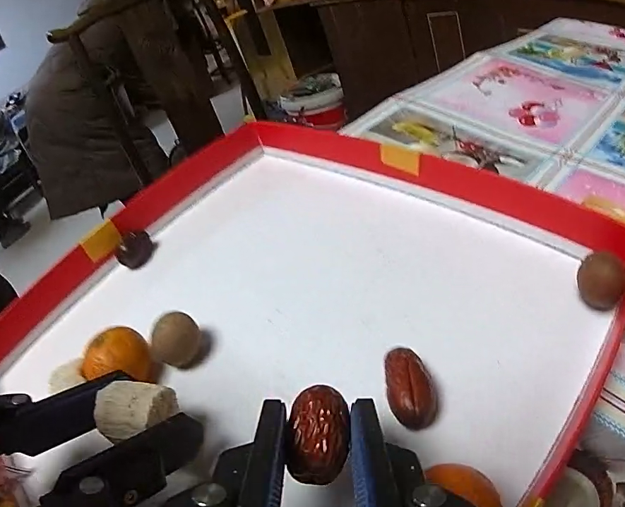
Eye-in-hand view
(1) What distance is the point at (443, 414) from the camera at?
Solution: 13.8 centimeters
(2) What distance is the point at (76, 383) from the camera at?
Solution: 16.2 centimeters
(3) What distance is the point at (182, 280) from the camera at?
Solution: 23.0 centimeters
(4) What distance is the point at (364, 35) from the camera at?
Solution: 142.6 centimeters
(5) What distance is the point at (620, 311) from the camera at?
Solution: 13.4 centimeters
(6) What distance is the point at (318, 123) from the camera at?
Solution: 180.1 centimeters
